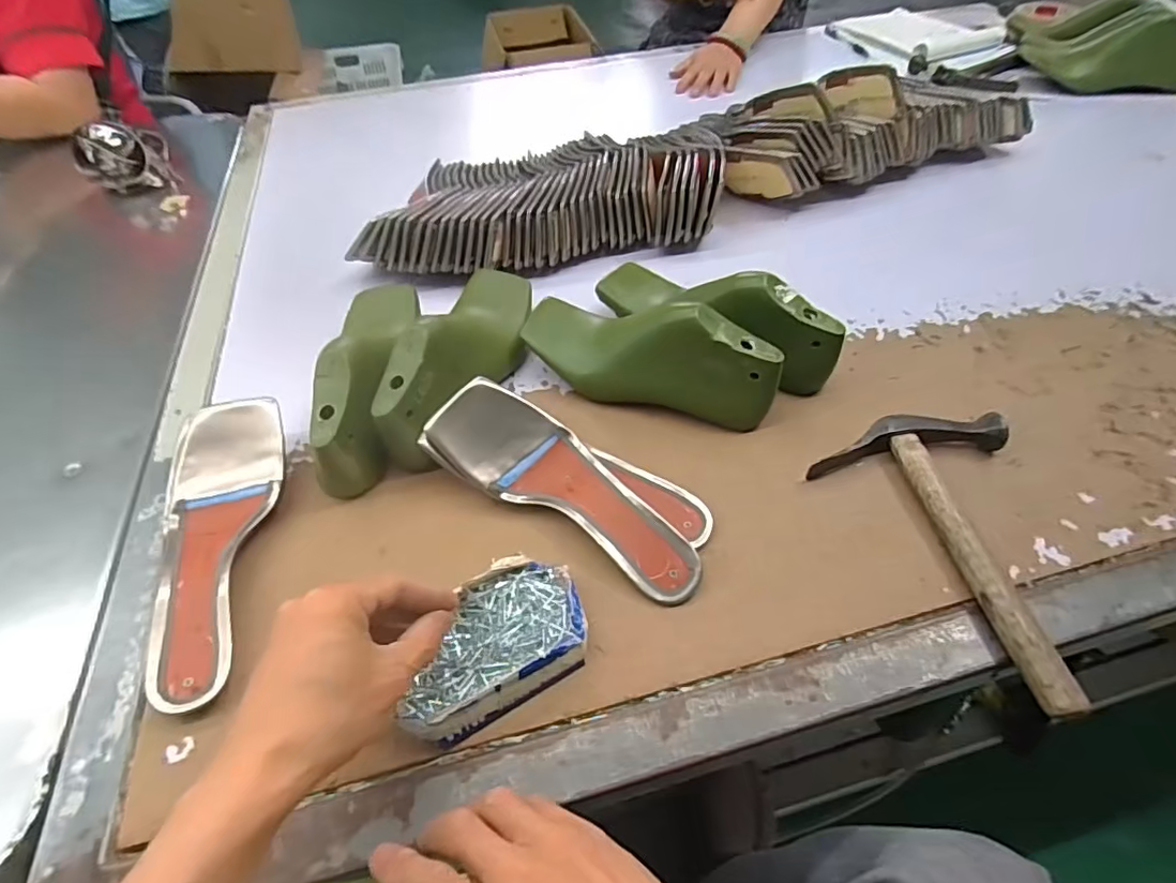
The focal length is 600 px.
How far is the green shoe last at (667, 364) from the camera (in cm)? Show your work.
Edges: (523, 327), (780, 379)
Actual size ≈ 23.3 cm
Size in the image = sqrt((780 - 523)^2 + (379 - 327)^2) = 262 px
Depth = focal length * actual size / size in the image = 600 * 23.3 / 262 = 53.4 cm
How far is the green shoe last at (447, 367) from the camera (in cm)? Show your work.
Edges: (527, 281), (383, 445)
Actual size ≈ 19.6 cm
Size in the image = sqrt((527 - 383)^2 + (445 - 281)^2) = 218 px
Depth = focal length * actual size / size in the image = 600 * 19.6 / 218 = 53.9 cm
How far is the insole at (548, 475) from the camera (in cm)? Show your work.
Edges: (441, 407), (702, 574)
Actual size ≈ 23.5 cm
Size in the image = sqrt((702 - 441)^2 + (574 - 407)^2) = 310 px
Depth = focal length * actual size / size in the image = 600 * 23.5 / 310 = 45.5 cm
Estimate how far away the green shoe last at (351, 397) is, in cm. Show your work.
Edges: (384, 284), (336, 499)
Actual size ≈ 19.4 cm
Size in the image = sqrt((384 - 336)^2 + (499 - 284)^2) = 220 px
Depth = focal length * actual size / size in the image = 600 * 19.4 / 220 = 52.9 cm
